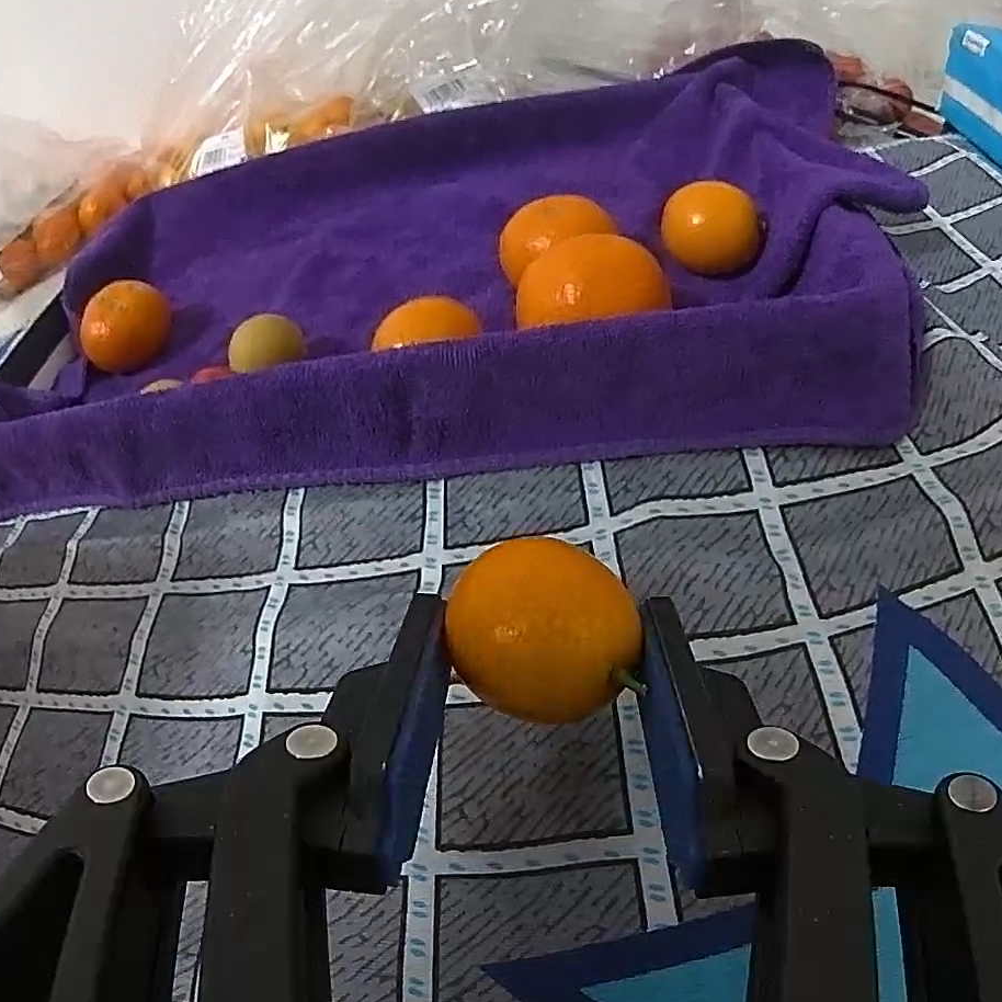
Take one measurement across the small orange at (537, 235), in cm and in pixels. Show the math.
True size ≈ 3.6 cm
Opposite edges: (499, 256), (596, 204)
Size in the image = √((596 − 499)² + (256 − 204)²) = 110 px
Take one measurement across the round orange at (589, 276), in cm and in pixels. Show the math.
True size ≈ 3.8 cm
Opposite edges: (518, 286), (660, 267)
Size in the image = √((660 − 518)² + (286 − 267)²) = 143 px
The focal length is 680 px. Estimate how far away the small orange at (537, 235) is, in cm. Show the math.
Depth = focal length × true size / size in the image = 680 × 3.6 / 110 = 22.3 cm
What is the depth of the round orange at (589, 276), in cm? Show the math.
Depth = focal length × true size / size in the image = 680 × 3.8 / 143 = 18.1 cm
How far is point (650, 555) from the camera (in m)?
0.151
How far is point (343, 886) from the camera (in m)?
0.065
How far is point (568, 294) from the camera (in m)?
0.171
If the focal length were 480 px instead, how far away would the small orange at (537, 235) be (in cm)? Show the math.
Depth = focal length × true size / size in the image = 480 × 3.6 / 110 = 15.7 cm
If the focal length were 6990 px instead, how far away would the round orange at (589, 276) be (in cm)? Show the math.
Depth = focal length × true size / size in the image = 6990 × 3.8 / 143 = 185.7 cm
